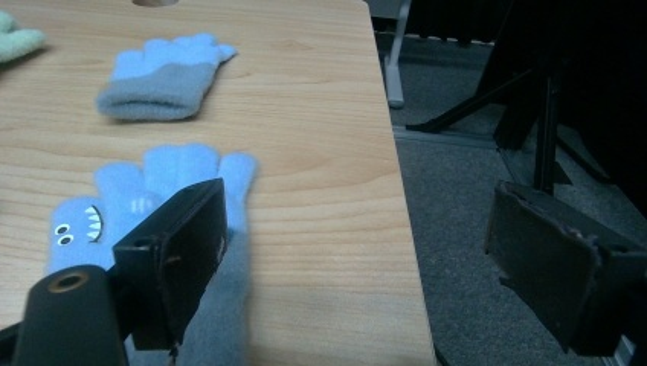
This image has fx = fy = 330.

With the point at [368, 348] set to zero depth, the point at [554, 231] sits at -4.9cm.
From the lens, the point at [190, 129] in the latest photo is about 20.5cm away.
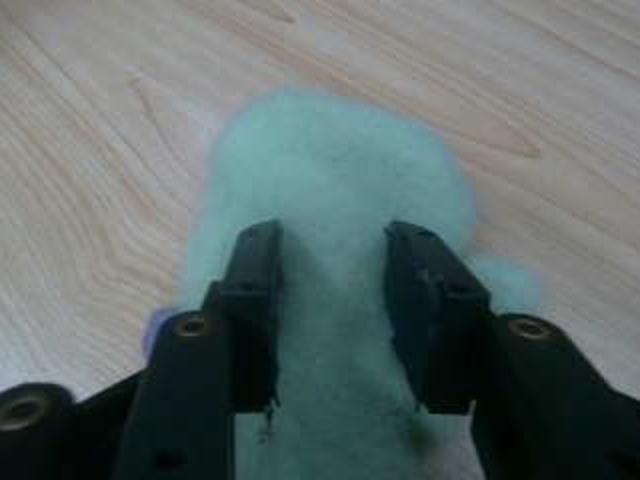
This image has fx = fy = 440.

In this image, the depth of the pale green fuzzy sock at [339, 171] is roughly 9.3cm.
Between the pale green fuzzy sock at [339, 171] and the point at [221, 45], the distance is 9.3cm.
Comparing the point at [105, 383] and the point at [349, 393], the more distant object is the point at [105, 383].
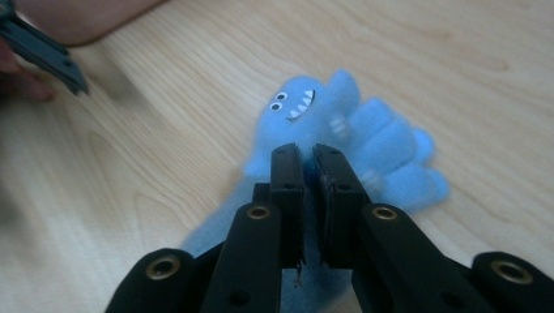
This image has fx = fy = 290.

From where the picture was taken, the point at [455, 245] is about 13.7cm away.
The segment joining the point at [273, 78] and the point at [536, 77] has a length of 16.6cm.
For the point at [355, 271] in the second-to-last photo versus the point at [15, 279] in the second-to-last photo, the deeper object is the point at [15, 279] in the second-to-last photo.
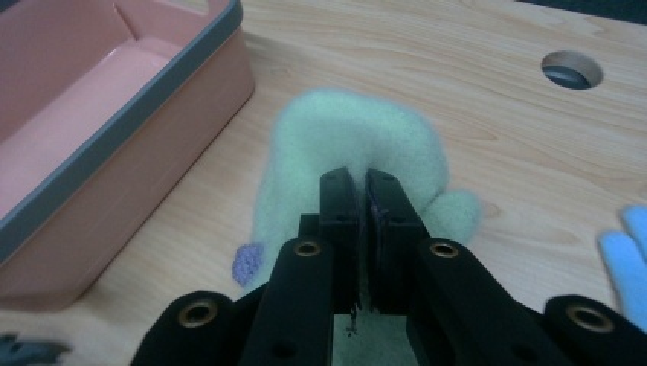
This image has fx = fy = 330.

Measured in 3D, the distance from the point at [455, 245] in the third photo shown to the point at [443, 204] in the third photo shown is 2.1cm.
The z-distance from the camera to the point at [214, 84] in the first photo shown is 24.7cm.
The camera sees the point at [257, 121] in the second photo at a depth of 9.9cm.
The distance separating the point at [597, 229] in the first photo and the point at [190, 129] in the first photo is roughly 20.0cm.
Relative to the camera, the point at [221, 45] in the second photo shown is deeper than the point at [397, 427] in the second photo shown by 7.6cm.
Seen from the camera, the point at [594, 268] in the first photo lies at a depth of 6.0cm.
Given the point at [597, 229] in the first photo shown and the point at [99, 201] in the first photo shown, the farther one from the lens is the point at [99, 201] in the first photo shown.
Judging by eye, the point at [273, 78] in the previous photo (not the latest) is 19.2cm from the camera.
